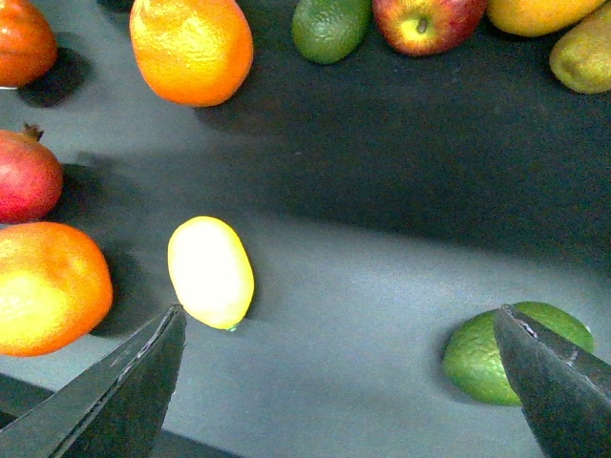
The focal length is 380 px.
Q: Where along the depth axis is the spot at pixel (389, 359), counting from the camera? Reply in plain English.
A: The spot at pixel (389, 359) sits about 10.1 inches away.
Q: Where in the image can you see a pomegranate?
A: (29, 176)
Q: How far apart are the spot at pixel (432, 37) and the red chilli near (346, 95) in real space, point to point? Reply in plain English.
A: There isn't a red chilli in this view.
